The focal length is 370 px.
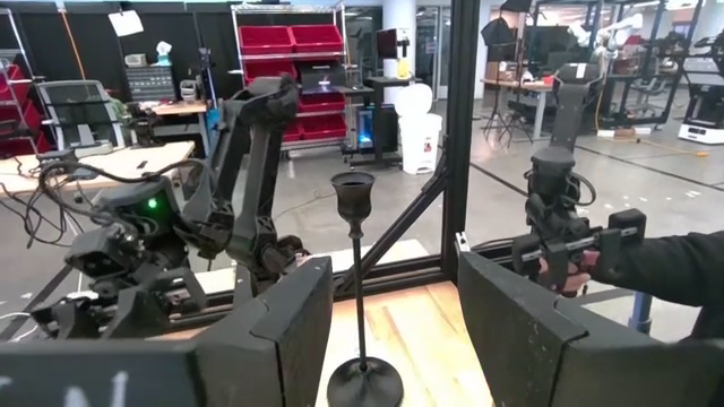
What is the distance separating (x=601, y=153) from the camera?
4.377 meters

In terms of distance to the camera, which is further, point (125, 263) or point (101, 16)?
point (101, 16)

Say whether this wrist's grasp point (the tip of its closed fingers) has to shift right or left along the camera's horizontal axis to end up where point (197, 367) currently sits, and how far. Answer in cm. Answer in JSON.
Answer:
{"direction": "left", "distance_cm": 2.7}

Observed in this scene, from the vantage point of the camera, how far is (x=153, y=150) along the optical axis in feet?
6.813

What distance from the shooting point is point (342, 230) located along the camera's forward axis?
9.017 feet

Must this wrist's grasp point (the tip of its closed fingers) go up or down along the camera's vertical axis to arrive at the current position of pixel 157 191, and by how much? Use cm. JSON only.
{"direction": "up", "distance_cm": 3.8}

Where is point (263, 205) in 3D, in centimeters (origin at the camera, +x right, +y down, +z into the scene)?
(-17.4, -0.3, 62.4)

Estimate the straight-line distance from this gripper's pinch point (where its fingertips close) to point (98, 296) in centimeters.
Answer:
42.4

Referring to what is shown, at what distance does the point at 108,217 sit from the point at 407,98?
137.40 inches

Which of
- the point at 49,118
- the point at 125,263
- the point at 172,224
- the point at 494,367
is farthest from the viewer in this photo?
the point at 49,118

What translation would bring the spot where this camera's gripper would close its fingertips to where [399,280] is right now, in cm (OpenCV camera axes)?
(5.8, 12.7, 61.2)

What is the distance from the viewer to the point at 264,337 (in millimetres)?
60

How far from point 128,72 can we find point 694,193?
5.596 metres

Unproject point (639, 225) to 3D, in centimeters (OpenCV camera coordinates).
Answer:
(36.3, 2.5, 47.9)

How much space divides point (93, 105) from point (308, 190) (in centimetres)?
196.3

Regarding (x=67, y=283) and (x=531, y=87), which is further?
(x=531, y=87)

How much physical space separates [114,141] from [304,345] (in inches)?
151.57

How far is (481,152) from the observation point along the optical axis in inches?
178.04

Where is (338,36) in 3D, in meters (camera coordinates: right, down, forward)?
(-0.295, -1.913, 4.103)

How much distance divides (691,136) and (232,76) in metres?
5.595

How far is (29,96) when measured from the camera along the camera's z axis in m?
3.468

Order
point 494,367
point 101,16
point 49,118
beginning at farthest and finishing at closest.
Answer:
point 101,16, point 49,118, point 494,367

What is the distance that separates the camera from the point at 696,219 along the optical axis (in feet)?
8.970

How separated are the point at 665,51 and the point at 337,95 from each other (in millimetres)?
3972

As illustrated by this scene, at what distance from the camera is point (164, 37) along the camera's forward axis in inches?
150.57

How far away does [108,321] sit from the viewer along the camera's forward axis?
15.81 inches
